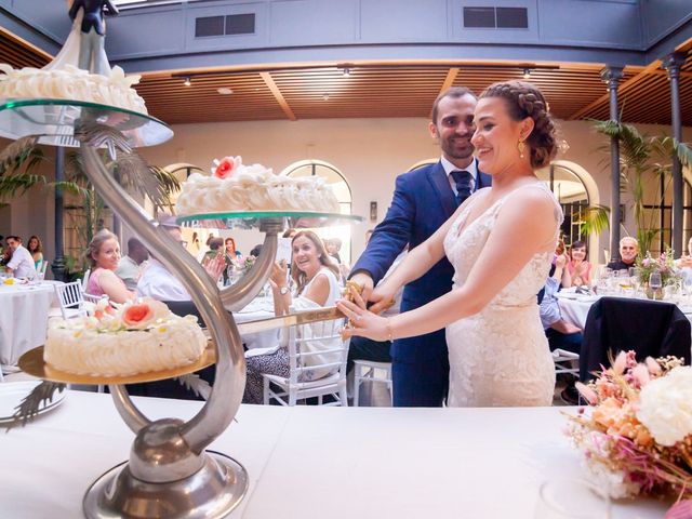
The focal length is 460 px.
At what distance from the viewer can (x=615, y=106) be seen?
7.41 metres

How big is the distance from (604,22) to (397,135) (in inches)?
167

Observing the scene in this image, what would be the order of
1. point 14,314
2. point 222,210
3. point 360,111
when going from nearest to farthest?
point 222,210 < point 14,314 < point 360,111

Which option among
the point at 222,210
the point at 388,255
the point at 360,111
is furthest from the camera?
the point at 360,111

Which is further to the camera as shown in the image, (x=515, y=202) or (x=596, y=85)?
(x=596, y=85)

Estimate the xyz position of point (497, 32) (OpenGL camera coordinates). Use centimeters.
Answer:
(242, 361, -731)

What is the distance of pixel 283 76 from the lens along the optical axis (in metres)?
7.97

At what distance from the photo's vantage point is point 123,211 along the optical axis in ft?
2.56

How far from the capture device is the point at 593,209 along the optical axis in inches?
333

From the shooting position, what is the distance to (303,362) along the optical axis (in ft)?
10.3

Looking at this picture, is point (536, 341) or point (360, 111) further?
point (360, 111)

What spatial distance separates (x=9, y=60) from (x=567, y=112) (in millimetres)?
10257

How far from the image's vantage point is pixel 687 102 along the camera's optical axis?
9047 mm

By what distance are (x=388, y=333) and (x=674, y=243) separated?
797 cm

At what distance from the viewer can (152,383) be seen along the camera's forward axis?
253cm

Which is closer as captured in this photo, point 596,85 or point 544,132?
point 544,132

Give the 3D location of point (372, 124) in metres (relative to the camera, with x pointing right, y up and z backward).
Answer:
(0.59, 2.99, -10.19)

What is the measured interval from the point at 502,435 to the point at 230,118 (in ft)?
33.5

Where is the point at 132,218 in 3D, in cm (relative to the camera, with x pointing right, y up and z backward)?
(-36, 7, -78)

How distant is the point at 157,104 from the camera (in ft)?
30.4

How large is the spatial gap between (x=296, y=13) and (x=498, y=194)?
729 centimetres

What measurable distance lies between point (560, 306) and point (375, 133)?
684cm

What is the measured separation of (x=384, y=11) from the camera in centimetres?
743
